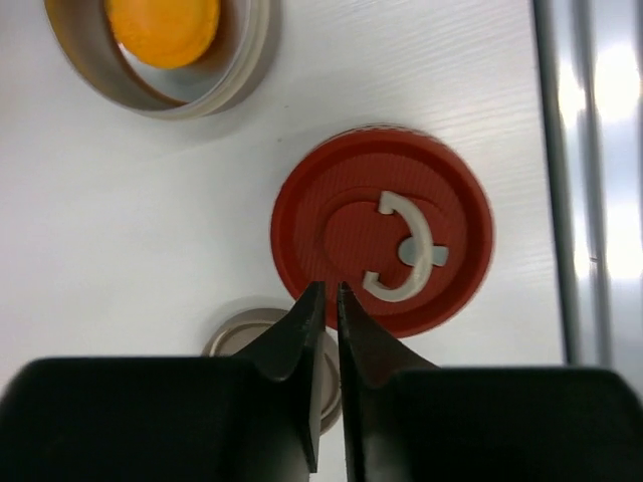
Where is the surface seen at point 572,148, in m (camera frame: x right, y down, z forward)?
(0.145, -0.055, 0.230)

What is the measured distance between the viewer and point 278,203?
0.665 ft

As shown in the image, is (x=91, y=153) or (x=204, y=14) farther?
(x=91, y=153)

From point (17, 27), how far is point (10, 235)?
0.153 meters

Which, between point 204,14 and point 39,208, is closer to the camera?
point 204,14

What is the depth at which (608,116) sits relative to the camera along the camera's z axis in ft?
0.726

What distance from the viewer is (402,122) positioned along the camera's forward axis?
239mm

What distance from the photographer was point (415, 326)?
0.210 meters

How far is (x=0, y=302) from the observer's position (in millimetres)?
331

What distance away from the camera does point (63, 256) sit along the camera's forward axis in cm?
30.7

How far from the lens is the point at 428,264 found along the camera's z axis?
19.9 centimetres

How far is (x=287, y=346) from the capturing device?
3.37 inches

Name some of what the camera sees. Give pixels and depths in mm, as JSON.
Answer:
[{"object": "red lunch box", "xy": [382, 229], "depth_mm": 200}]

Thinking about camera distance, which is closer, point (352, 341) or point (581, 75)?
point (352, 341)

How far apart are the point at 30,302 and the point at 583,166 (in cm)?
42.5

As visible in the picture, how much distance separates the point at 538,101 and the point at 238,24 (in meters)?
0.177

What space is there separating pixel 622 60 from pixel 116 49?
0.959 feet

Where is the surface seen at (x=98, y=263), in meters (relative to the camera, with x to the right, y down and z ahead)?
(-0.178, 0.017, 0.304)
